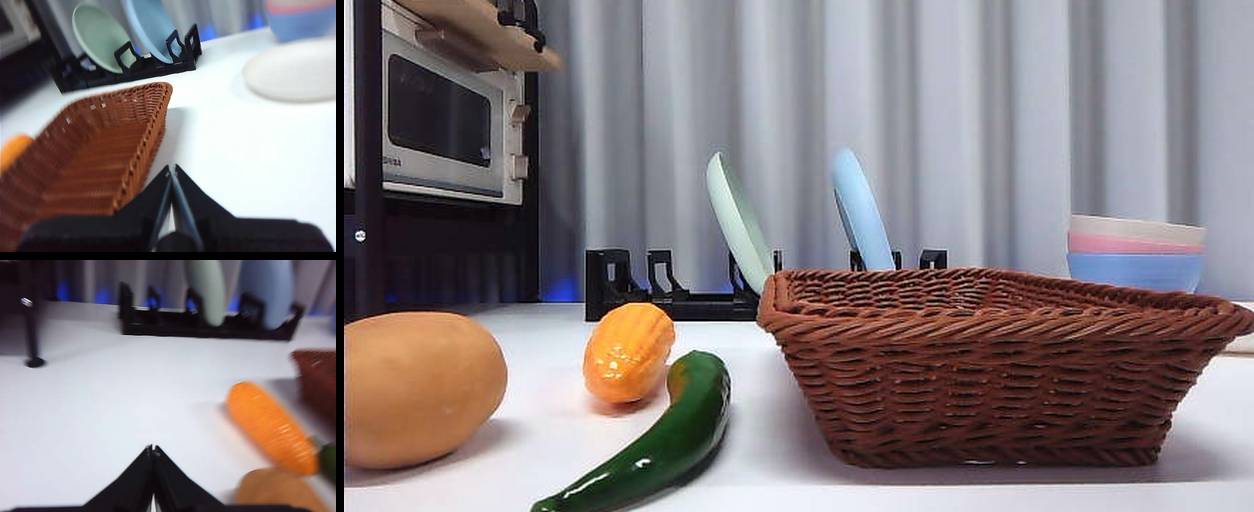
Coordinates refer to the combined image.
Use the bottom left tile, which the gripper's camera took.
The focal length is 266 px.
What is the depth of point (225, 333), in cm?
58.7
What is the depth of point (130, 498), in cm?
8.3
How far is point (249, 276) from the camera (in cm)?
59.6
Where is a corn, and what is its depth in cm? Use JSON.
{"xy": [272, 426], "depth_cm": 28.4}
